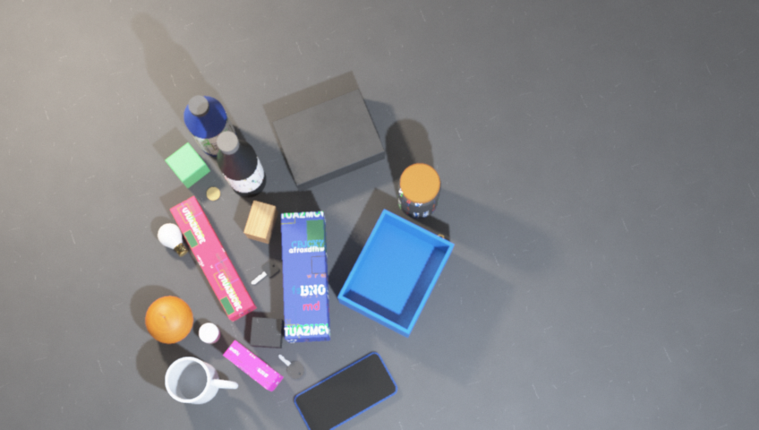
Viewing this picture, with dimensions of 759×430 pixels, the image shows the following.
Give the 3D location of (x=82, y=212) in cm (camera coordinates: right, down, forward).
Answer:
(-48.9, -0.4, 169.6)

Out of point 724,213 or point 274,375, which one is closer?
point 274,375

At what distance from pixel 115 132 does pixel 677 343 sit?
985mm

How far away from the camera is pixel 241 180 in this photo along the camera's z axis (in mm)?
1585

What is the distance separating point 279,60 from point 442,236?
409mm

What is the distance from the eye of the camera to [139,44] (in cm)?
175.6

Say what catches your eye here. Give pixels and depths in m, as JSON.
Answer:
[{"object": "key", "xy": [267, 270], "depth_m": 1.670}, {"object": "block", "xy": [260, 221], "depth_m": 1.643}]

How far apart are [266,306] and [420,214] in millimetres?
289

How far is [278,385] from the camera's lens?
1635mm

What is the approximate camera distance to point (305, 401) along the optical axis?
1621 mm

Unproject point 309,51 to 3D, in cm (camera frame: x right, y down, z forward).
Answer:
(-12.0, -27.8, 175.1)

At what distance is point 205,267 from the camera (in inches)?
64.39

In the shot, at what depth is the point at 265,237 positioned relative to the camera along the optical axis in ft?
5.373

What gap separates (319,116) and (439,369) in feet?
1.479

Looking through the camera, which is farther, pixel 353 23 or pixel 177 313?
pixel 353 23

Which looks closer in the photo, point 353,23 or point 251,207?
point 251,207

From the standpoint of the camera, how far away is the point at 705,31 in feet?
5.752

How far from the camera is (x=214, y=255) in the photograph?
5.378 ft
